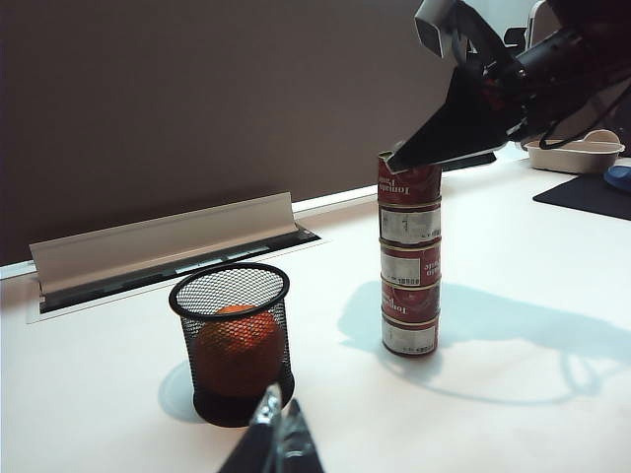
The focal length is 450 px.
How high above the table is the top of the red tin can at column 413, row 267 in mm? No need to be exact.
103 millimeters

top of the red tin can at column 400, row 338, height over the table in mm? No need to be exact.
33 millimeters

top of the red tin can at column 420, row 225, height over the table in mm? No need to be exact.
138 millimeters

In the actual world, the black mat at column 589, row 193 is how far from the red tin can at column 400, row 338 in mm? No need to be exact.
618 millimeters

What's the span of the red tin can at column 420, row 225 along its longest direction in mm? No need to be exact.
49 millimeters

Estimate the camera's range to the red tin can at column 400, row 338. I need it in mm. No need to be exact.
401 millimeters

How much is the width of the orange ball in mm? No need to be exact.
66 millimeters

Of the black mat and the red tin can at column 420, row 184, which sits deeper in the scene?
the black mat

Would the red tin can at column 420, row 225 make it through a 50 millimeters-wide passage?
yes

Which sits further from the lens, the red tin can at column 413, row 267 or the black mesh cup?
the red tin can

